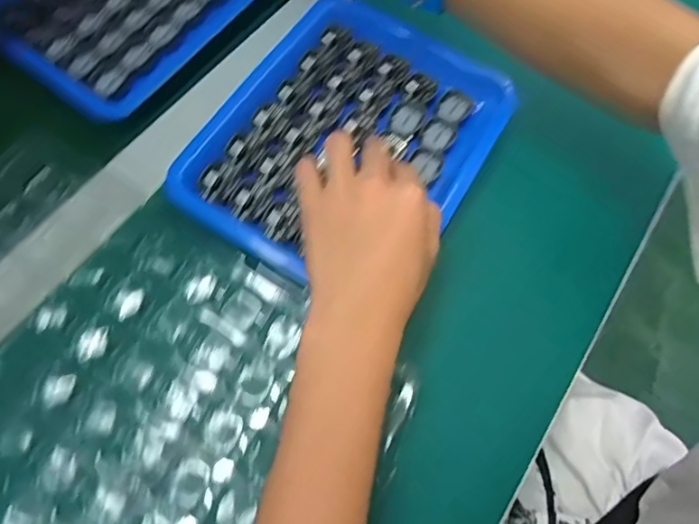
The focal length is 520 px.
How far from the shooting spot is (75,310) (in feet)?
1.07

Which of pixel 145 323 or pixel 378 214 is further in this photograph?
pixel 145 323

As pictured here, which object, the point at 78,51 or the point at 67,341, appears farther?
the point at 78,51

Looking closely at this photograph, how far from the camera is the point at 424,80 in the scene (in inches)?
15.48

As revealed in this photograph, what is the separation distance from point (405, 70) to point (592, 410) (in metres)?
0.32

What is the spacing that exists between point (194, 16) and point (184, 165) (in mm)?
155

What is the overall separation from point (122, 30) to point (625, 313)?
1061 mm

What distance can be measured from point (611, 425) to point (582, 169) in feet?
0.68

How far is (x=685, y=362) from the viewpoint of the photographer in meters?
1.05

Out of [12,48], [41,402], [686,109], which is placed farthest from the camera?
[12,48]

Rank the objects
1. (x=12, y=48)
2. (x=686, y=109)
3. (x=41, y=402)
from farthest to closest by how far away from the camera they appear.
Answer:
(x=12, y=48) > (x=41, y=402) > (x=686, y=109)

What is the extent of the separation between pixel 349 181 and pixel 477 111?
150mm

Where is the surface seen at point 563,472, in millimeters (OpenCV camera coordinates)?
(163, 159, 418)

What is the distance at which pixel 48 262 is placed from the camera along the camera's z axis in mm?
325

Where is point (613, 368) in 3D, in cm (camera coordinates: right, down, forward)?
(52.7, 20.8, 107.3)

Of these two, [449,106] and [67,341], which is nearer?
[67,341]

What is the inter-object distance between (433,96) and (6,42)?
1.067 ft

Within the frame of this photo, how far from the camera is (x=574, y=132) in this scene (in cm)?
41.3

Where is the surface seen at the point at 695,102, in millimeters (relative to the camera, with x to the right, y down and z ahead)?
(169, -78, 251)

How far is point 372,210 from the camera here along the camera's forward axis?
29.0 centimetres

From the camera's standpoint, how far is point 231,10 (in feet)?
1.37

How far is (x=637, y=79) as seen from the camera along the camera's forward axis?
0.942 feet

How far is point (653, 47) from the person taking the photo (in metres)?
0.27
